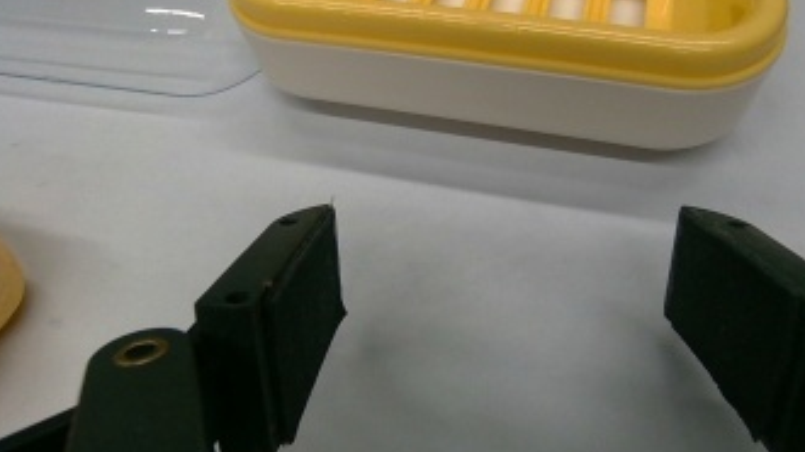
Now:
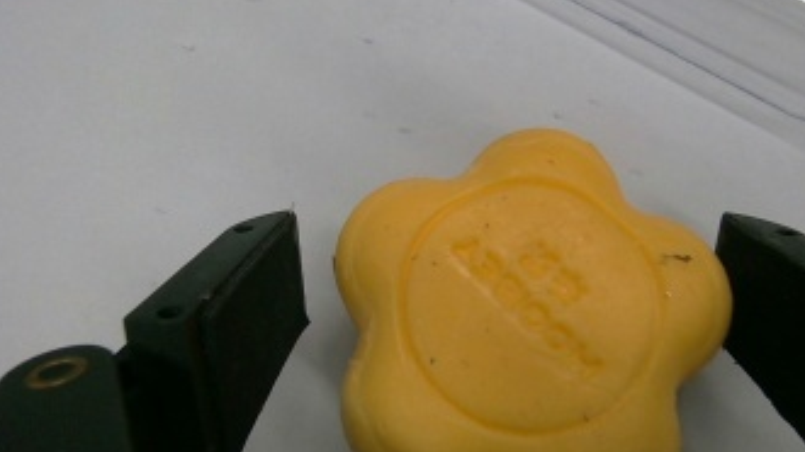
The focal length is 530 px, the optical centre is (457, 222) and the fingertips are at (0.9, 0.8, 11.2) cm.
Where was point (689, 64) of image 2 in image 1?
[92, 87]
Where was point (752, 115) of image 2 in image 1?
[147, 107]
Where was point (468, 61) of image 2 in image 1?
out of view
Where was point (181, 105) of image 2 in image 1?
out of view
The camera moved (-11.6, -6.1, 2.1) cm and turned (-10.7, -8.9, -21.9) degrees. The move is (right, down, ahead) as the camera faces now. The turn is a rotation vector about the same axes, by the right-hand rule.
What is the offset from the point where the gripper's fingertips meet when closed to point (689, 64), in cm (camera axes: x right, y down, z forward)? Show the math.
Match in image 1: (92, 87)
Lens distortion: small
Corrected for the turn = (92, 87) rotated by (10.7, 8.9, 21.9) degrees = (268, -122)
Parallax in x = 268 - 689 = -421 px
Pixels from centre = 268 - 457 = -189 px
Depth = (focal length * move right - pixels from centre * move ahead) / parallax = (530 * (-11.6) - (-189) * 2.1) / (-421) = (-6148 - (-396.9)) / (-421) = -5751.1 / (-421) = 13.7 cm
Right of the camera = (x - centre x) * depth / focal length = (689 - 457) * 13.7 / 530 = 6.0 cm
Down from the camera = (y - centre y) * depth / focal length = (64 - 222) * 13.7 / 530 = -4.1 cm
From the fingertips = (right, down, depth) - fingertips = (6.0, -4.1, 13.7) - (0.9, 0.8, 11.2) = (5.1, -4.9, 2.5) cm
Is that point where the fingertips would close? no
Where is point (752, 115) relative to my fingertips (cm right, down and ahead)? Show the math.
Match in image 1: (147, 107)
Lens distortion: small
Corrected for the turn = (147, 107) rotated by (10.7, 8.9, 21.9) degrees = (311, -84)
Parallax in x = 311 - 752 = -441 px
Pixels from centre = 311 - 457 = -146 px
Depth = (focal length * move right - pixels from centre * move ahead) / parallax = (530 * (-11.6) - (-146) * 2.1) / (-441) = (-6148 - (-306.6)) / (-441) = -5841.4 / (-441) = 13.2 cm
Right of the camera = (x - centre x) * depth / focal length = (752 - 457) * 13.2 / 530 = 7.3 cm
Down from the camera = (y - centre y) * depth / focal length = (115 - 222) * 13.2 / 530 = -2.7 cm
From the fingertips = (right, down, depth) - fingertips = (7.3, -2.7, 13.2) - (0.9, 0.8, 11.2) = (6.4, -3.5, 2.0) cm
Is that point where the fingertips would close? no
